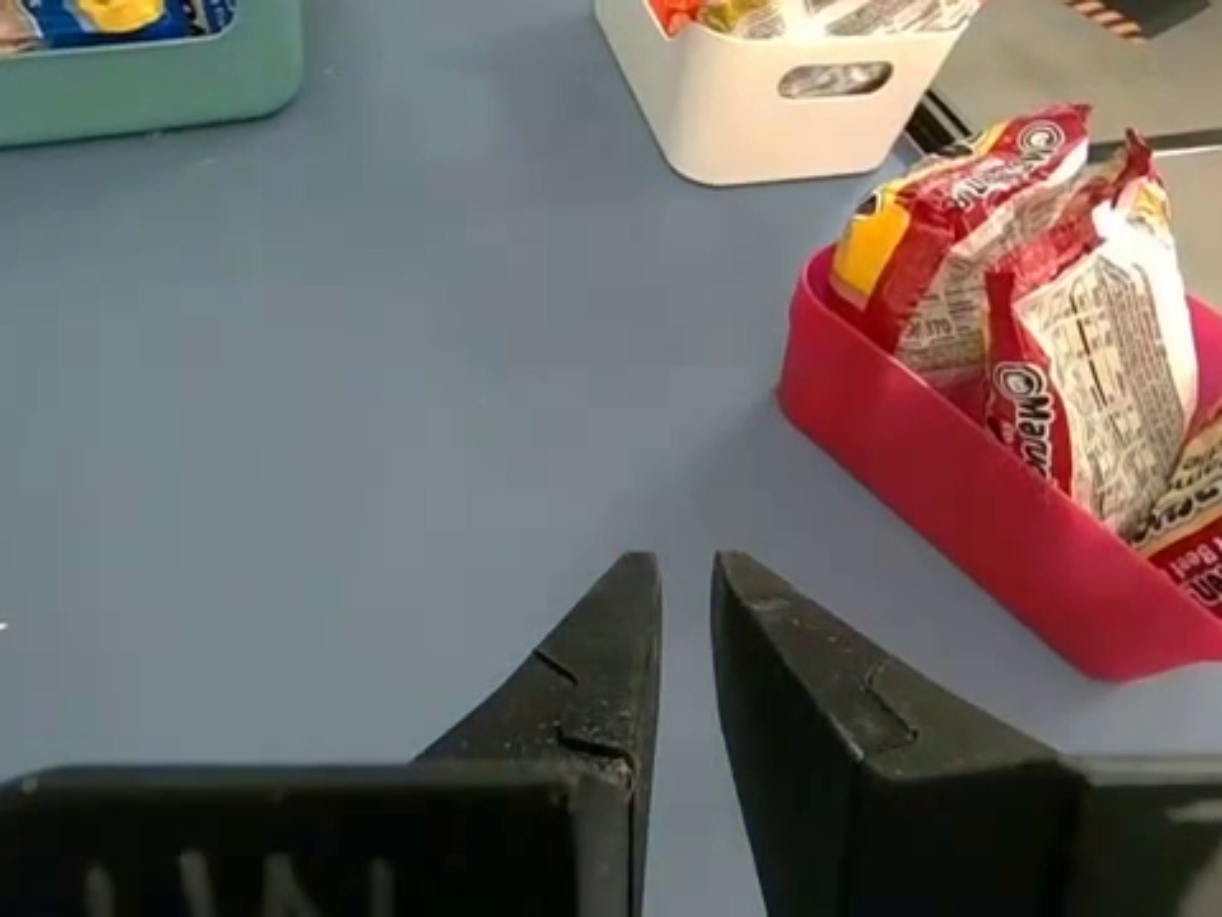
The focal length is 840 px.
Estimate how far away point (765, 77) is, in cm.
36.8
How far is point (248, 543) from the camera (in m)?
0.284
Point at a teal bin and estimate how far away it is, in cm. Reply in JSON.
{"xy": [36, 98], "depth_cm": 34.8}
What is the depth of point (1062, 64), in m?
2.279
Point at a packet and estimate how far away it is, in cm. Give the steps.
Position in the image: (1095, 370)
Edges: (1092, 179), (1092, 515)
Size in pixels = 515 − 179 = 336 px
Physical size ≈ 11.2 cm
Distance = focal length × physical size / size in pixels = 840 × 11.2 / 336 = 28.0 cm
